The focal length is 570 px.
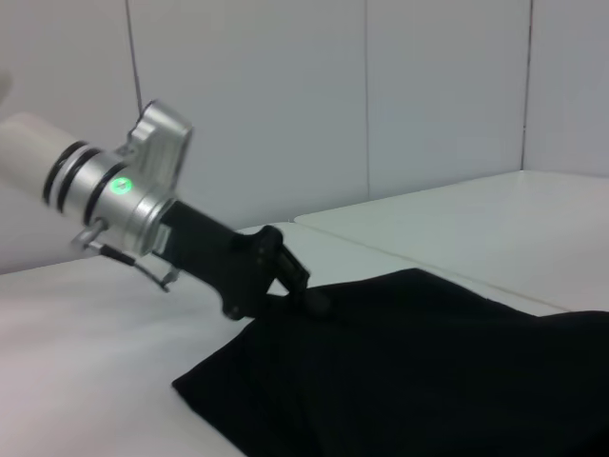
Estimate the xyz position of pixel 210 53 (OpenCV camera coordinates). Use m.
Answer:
(-0.143, -0.253, 0.831)

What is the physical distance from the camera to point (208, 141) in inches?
33.85

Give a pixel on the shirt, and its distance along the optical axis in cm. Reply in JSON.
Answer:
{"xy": [427, 370], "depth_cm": 42.3}

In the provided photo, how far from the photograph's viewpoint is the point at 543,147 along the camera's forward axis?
118.0 centimetres

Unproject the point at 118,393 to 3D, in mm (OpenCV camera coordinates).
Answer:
(-140, 120, 424)

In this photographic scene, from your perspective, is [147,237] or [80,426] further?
[147,237]

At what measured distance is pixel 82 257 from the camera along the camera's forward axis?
2.577 feet

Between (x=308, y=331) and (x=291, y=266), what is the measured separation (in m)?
0.057

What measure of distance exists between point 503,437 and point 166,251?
11.37 inches

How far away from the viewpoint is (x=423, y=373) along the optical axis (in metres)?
0.419

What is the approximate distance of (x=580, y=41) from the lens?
1069 millimetres

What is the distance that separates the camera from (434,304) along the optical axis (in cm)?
53.8

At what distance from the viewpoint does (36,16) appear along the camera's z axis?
27.84 inches

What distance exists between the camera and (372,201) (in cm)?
103.6

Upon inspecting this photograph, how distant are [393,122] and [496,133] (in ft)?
0.878

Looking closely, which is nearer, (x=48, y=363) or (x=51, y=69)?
(x=48, y=363)

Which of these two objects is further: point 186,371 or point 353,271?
point 353,271

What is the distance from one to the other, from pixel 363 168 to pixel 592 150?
0.447 m
